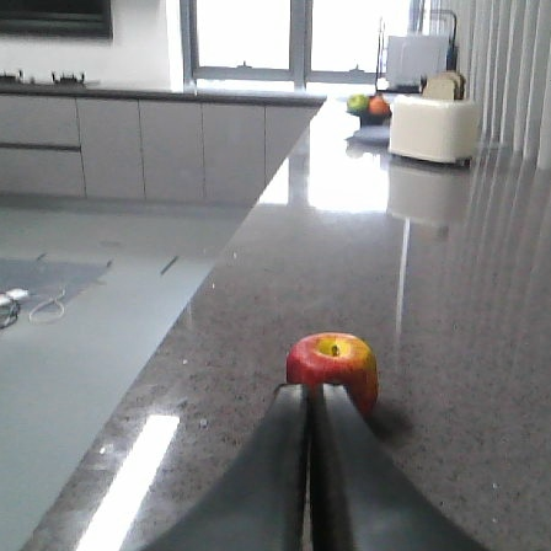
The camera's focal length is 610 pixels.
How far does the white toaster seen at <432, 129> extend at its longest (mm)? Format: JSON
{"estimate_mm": 234}
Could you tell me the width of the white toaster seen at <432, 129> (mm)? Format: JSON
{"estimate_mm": 152}
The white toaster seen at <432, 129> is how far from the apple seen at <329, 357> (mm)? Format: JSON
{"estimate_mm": 1252}
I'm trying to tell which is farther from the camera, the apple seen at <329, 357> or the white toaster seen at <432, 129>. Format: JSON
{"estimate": "white toaster"}
